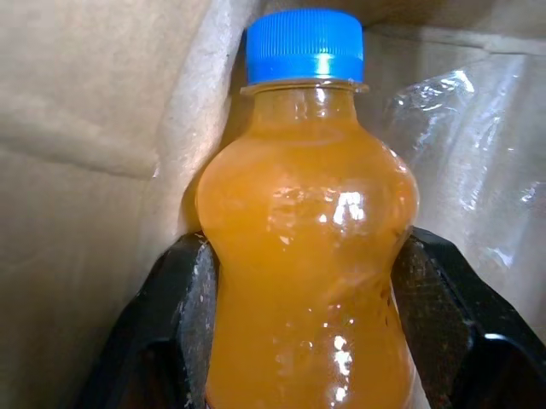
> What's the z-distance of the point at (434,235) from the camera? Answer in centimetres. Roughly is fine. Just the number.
8
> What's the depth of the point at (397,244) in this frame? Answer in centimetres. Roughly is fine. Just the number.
8
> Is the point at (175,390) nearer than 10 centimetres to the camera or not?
Yes.
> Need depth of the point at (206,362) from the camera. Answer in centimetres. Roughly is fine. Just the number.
8
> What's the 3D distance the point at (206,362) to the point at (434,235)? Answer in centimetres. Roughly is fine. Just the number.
6
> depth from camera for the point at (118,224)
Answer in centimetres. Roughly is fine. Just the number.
7
